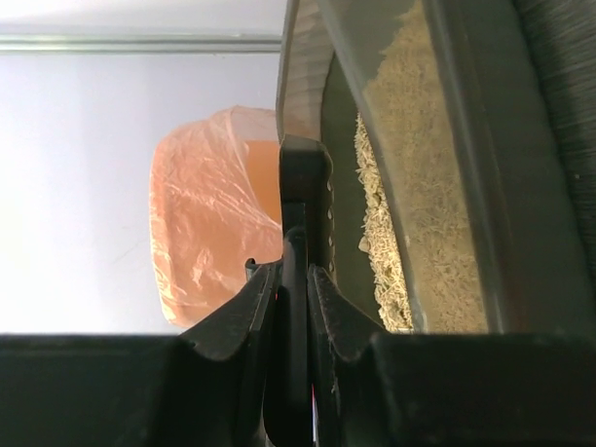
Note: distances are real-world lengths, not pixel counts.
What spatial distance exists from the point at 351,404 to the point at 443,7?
15.3 centimetres

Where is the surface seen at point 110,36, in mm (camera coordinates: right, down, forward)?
(-387, -386, 785)

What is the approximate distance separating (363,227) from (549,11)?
238 mm

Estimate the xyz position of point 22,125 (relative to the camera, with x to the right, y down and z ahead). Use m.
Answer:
(-0.577, -0.206, 0.795)

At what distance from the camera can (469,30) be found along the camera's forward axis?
0.477 feet

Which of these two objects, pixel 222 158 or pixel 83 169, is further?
pixel 83 169

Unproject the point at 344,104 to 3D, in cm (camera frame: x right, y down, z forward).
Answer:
(4.6, -11.9, 38.4)

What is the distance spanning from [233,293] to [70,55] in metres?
0.71

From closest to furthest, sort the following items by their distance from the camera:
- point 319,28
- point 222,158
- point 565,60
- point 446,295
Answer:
point 446,295 < point 565,60 < point 319,28 < point 222,158

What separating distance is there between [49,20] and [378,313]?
817 millimetres

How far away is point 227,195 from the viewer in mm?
385

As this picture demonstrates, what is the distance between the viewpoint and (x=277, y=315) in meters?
0.11

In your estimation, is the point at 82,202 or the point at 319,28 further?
the point at 82,202

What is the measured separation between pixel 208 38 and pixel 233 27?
63 mm

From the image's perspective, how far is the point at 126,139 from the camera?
829mm

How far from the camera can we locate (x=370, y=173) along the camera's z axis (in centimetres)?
38.6

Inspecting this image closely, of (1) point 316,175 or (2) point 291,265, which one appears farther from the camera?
(1) point 316,175

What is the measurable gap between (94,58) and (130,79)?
80mm

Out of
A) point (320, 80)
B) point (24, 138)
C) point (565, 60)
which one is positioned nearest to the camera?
point (565, 60)

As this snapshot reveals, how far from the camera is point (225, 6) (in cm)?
70.3

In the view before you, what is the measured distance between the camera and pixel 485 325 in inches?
5.00

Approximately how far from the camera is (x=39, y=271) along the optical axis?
82.1cm

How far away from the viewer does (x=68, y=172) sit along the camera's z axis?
2.674 feet
